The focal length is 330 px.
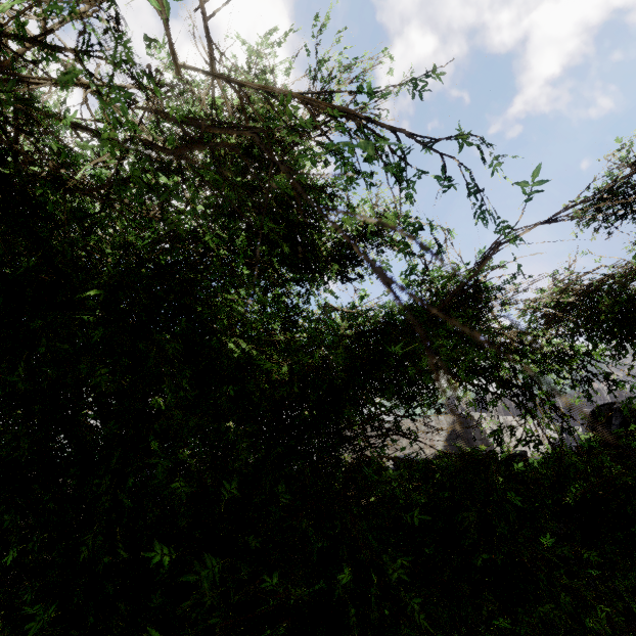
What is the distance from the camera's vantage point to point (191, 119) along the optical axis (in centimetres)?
117

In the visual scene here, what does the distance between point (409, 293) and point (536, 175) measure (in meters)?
2.30

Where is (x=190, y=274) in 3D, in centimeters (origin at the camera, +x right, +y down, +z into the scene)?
(-96, -33, 246)

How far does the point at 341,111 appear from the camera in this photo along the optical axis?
1.46m

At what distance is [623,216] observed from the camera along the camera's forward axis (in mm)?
6345

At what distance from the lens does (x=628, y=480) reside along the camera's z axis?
2873 millimetres

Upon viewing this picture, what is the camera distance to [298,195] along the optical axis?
603 mm

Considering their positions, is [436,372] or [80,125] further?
[80,125]

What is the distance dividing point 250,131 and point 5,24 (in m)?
1.04

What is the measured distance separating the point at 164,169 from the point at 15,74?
24.6 inches

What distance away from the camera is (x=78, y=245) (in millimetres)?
2132

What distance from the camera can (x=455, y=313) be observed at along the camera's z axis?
88.8 inches

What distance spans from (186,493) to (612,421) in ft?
36.1

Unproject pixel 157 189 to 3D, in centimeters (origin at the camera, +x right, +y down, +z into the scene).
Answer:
(-59, -47, 120)

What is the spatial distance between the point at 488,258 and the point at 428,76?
52.7 inches

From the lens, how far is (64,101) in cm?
111

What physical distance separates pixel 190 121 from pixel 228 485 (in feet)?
5.77

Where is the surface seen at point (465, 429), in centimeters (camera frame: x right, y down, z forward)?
(1212, 919, 2687)

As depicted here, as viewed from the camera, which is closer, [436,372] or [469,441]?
[436,372]

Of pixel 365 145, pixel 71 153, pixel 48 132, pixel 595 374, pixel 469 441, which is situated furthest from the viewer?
pixel 469 441

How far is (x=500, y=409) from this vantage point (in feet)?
156

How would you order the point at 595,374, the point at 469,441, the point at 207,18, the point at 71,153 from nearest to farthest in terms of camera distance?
the point at 207,18 → the point at 71,153 → the point at 595,374 → the point at 469,441

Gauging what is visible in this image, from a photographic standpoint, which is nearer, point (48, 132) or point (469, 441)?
point (48, 132)
